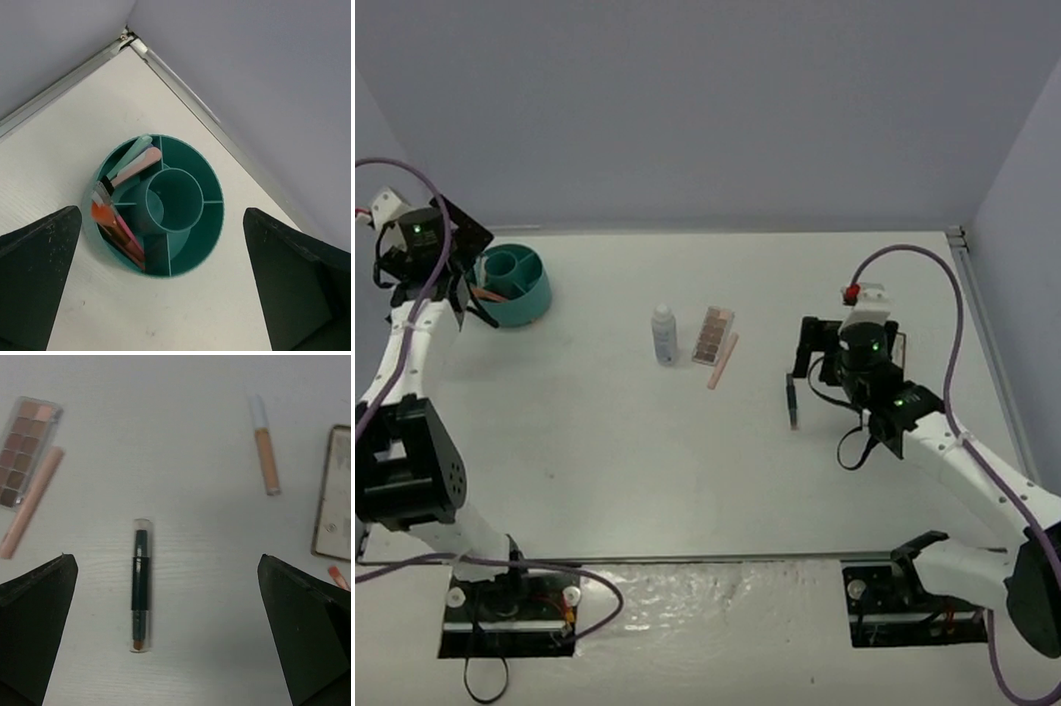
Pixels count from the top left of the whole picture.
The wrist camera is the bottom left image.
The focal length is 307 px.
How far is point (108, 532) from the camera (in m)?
0.308
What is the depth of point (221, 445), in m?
0.311
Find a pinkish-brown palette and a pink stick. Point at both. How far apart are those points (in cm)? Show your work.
Pinkish-brown palette: pixel (21, 452), depth ≈ 33.8 cm
Pink stick: pixel (31, 501), depth ≈ 32.0 cm
Difference across the image ≈ 6.0 cm
Depth difference = 33.8 − 32.0 = 1.8 cm
Straight-line distance = √(difference across the image² + depth difference²) = √(6.0² + 1.8²) = 6.3 cm
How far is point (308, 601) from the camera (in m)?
0.095
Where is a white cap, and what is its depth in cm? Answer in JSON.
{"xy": [258, 413], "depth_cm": 30.6}
